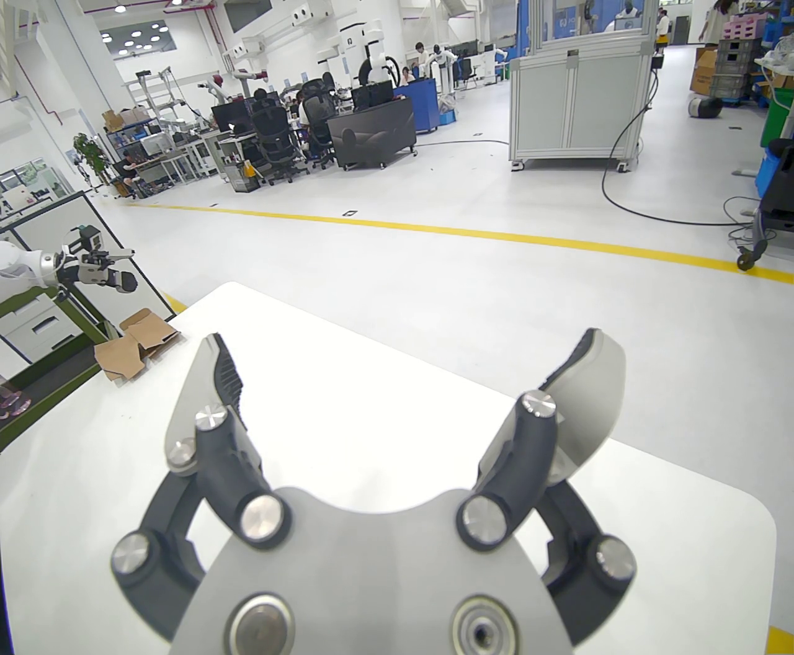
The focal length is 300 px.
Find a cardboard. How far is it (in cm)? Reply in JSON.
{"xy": [147, 333], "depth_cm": 59.1}
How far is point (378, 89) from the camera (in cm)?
317.3
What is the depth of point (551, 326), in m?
1.26
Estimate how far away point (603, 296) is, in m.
1.33
